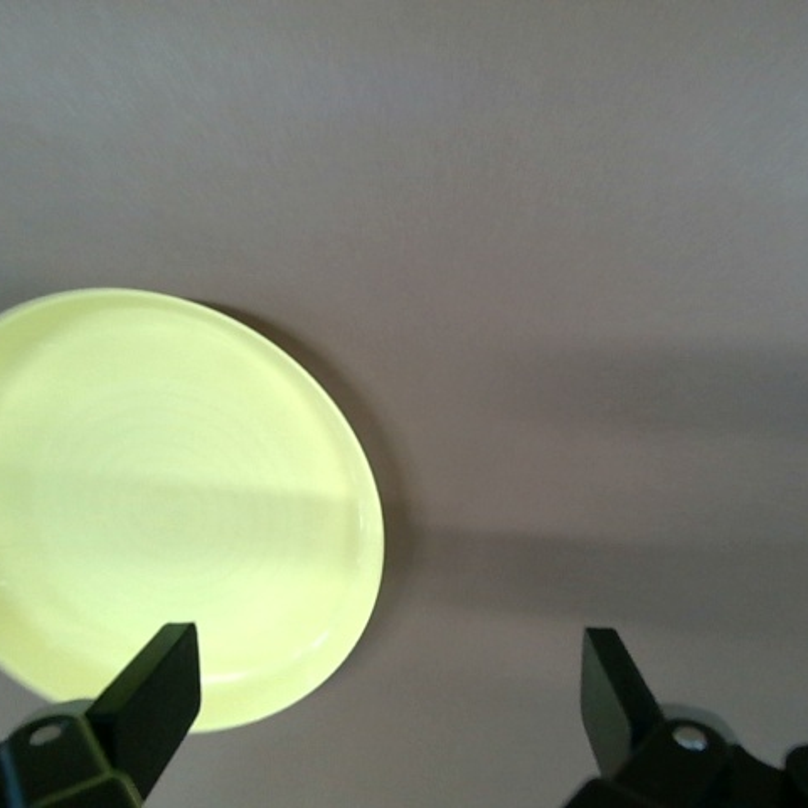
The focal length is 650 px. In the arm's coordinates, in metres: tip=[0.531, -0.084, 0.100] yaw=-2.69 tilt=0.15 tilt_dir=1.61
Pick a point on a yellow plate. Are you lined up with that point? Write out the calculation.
Yellow plate: at (127, 467)
Spot straight below the gripper: (424, 496)
Error right in the image ≈ -0.118 m
Error up in the image ≈ 0.013 m
Image right, in the arm's axes = (cos(yaw), sin(yaw)) = (cos(-2.69), sin(-2.69)) = (-0.900, -0.436)
Image up, in the arm's axes = (-sin(yaw), cos(yaw)) = (0.436, -0.900)
Move = error right × image right + error up × image up = -0.118 × (-0.900, -0.436) + 0.013 × (0.436, -0.900) = (0.112, 0.040) m
Goal = tip + move = (0.531, -0.084) + (0.112, 0.040) = (0.643, -0.044) m
Distance to move = √(0.112² + 0.040²) = 0.119 m
Lined up (within 0.02 m)? 0.119 ≥ 0.02, so no
